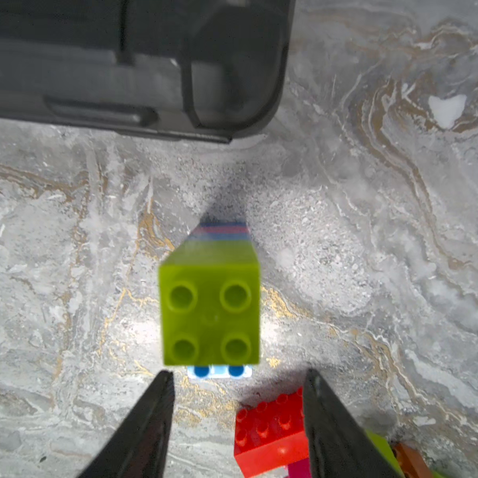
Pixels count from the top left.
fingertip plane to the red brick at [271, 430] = 4 centimeters
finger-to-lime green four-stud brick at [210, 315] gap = 3 centimeters
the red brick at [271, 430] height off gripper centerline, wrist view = 10 centimeters down
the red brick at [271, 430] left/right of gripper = right
